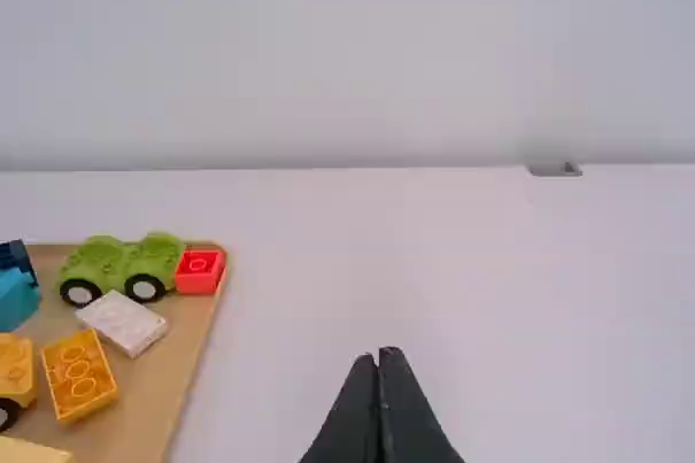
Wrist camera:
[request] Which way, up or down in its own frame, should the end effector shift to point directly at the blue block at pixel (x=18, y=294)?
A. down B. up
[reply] A
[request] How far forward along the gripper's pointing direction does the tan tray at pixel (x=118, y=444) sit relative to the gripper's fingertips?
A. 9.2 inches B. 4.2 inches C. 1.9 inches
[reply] B
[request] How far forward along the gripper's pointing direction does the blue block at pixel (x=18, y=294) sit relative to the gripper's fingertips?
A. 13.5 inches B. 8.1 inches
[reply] B
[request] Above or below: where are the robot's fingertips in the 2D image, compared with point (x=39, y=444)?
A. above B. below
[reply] A
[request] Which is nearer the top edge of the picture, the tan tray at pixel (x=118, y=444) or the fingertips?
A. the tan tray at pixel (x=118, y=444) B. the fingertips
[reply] B
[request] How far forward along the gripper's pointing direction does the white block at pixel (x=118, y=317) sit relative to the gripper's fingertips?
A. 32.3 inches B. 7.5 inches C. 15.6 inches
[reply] B
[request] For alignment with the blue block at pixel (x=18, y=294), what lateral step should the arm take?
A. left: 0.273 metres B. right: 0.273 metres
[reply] A
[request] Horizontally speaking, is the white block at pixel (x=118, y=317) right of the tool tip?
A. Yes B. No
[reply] B
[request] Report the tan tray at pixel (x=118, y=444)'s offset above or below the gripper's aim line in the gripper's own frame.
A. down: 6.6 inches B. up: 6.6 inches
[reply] A
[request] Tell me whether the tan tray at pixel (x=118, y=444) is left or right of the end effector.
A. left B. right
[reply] A
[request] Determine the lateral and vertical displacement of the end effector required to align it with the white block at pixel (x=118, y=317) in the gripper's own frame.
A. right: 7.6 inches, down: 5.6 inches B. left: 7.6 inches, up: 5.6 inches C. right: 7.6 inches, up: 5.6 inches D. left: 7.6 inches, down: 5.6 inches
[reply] D
